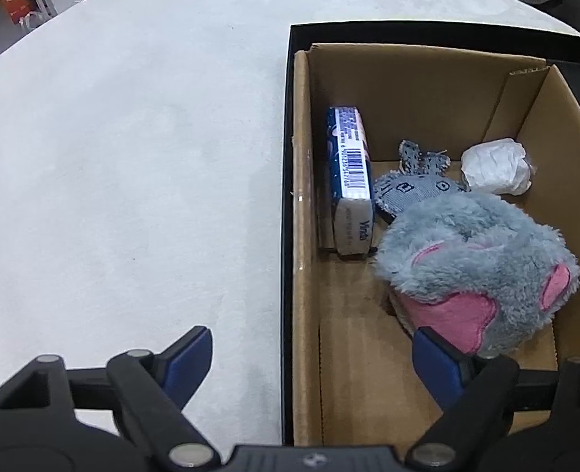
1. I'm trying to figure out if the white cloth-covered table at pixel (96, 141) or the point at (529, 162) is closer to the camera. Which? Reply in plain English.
Between the white cloth-covered table at pixel (96, 141) and the point at (529, 162), the lens is nearest to the point at (529, 162).
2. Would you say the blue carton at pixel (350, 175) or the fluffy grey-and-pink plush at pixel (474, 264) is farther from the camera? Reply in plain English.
When the blue carton at pixel (350, 175) and the fluffy grey-and-pink plush at pixel (474, 264) are compared by camera distance, the farther is the blue carton.
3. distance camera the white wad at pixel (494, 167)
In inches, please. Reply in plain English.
The camera is separated from the white wad at pixel (494, 167) by 9.0 inches.
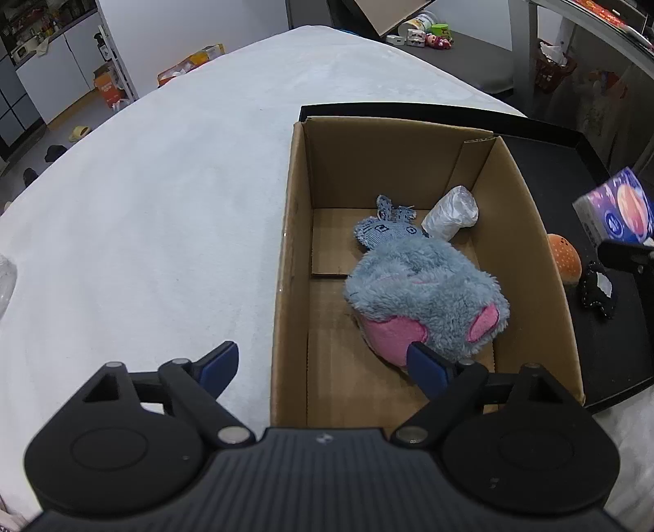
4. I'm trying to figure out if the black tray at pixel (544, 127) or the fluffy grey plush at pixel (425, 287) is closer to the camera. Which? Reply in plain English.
Between the black tray at pixel (544, 127) and the fluffy grey plush at pixel (425, 287), the lens is nearest to the fluffy grey plush.
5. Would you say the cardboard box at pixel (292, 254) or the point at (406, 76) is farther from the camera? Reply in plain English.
When the cardboard box at pixel (292, 254) and the point at (406, 76) are compared by camera distance, the farther is the point at (406, 76).
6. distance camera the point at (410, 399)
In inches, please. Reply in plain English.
The camera is separated from the point at (410, 399) by 7.6 inches.
